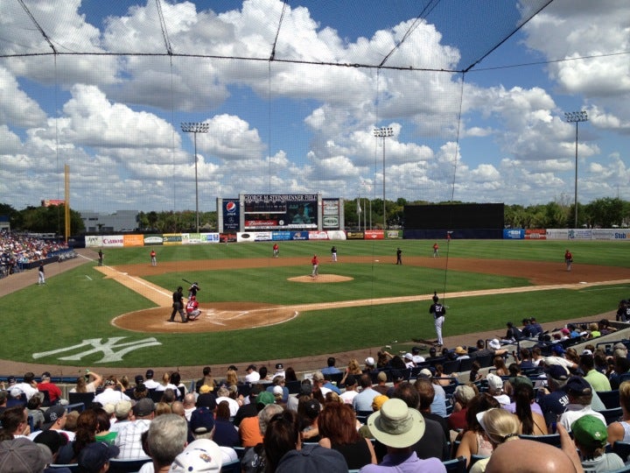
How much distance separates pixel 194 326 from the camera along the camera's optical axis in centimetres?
2105

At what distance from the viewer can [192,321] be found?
2188 cm

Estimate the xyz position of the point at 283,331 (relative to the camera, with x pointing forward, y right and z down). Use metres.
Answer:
(19.80, -1.30, 3.86)

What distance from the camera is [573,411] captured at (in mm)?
5289

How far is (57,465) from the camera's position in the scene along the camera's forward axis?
4812mm

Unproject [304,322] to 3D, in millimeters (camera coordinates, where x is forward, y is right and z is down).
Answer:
(21234, -477, 3759)

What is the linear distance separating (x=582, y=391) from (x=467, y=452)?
5.64 ft

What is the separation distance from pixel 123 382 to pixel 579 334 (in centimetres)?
1325

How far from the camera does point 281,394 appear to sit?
26.7 feet

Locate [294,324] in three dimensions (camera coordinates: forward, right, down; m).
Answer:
(20.98, -0.89, 3.79)

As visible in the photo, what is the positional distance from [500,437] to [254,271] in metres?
36.4

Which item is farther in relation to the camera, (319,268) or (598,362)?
(319,268)

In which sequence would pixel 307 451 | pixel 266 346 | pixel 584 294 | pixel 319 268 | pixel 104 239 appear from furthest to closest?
pixel 104 239 > pixel 319 268 > pixel 584 294 > pixel 266 346 > pixel 307 451

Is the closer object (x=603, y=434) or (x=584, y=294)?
(x=603, y=434)

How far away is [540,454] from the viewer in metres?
2.13

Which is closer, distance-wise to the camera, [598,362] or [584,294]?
[598,362]

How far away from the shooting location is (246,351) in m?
17.1

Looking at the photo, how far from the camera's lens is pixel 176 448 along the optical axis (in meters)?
3.47

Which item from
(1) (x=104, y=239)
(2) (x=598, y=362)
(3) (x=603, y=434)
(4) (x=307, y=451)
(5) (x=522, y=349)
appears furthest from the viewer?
(1) (x=104, y=239)

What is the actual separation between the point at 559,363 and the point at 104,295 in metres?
26.9

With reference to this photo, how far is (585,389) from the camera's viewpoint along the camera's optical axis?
5262 millimetres

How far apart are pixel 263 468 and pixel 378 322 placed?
17722 millimetres

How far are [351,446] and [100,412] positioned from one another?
12.5 ft
